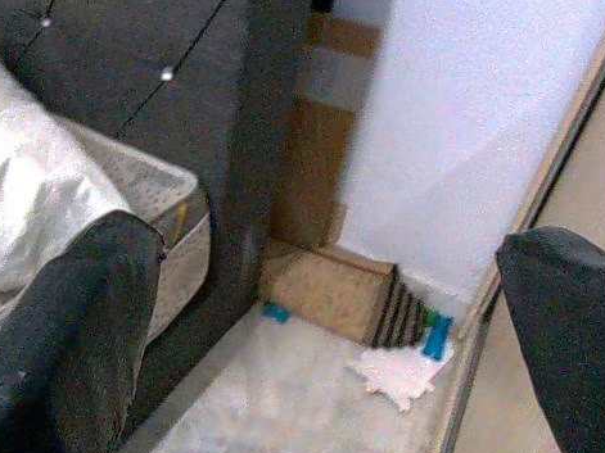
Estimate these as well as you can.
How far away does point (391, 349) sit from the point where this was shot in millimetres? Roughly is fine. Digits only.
1180

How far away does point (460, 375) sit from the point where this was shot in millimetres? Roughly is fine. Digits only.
1051

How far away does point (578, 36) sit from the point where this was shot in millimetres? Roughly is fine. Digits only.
936

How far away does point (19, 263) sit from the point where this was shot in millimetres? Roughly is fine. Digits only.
567

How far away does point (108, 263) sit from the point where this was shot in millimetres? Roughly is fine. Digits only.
76

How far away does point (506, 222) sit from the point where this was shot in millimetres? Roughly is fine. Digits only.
1135

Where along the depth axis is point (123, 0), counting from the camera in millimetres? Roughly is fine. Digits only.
788

